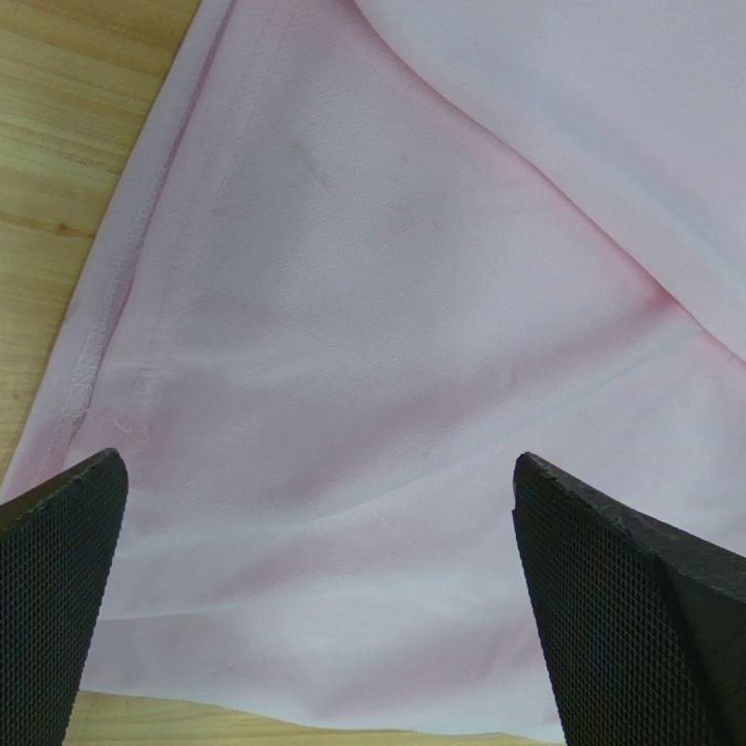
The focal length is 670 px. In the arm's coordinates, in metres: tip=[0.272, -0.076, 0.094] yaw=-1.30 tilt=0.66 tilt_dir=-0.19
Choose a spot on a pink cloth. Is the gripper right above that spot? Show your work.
Pink cloth: at (381, 311)
Going straight down, the gripper lands at: (235, 364)
Offset right in the image: about 0.053 m
Offset up in the image: about 0.015 m
Image right, in the arm's axes = (cos(yaw), sin(yaw)) = (cos(-1.30), sin(-1.30)) = (0.267, -0.964)
Image up, in the arm's axes = (-sin(yaw), cos(yaw)) = (0.964, 0.267)
Move = offset right * image right + offset up * image up = 0.053 * (0.267, -0.964) + 0.015 * (0.964, 0.267) = (0.029, -0.047) m
Target = tip + move = (0.272, -0.076) + (0.029, -0.047) = (0.301, -0.123) m
Length of the move = sqrt(0.029^2 + (-0.047)^2) = 0.055 m
Lined up (within 0.02 m)? 0.055 >= 0.02, so no
